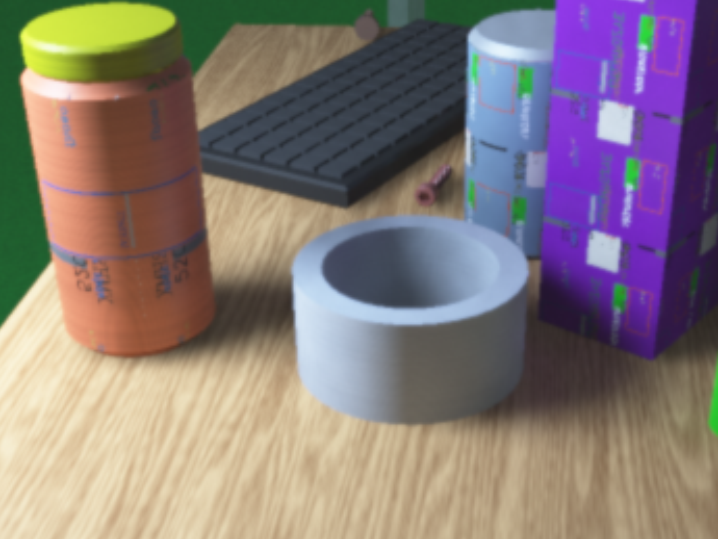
Question: Work out how far the keyboard seen at [348, 119] is from the camera's viewpoint. Report lengths in millimeters.
Answer: In camera coordinates, the keyboard seen at [348, 119] has a depth of 767 millimetres.

Question: Find the distance between the jar seen at [119, 175] and the camera. Report lengths in millimeters.
Answer: In camera coordinates, the jar seen at [119, 175] has a depth of 504 millimetres.

Question: Find the distance between the surface at [456, 234] and the camera. Report lengths in millimeters.
Answer: The z-distance from the camera to the surface at [456, 234] is 548 millimetres.

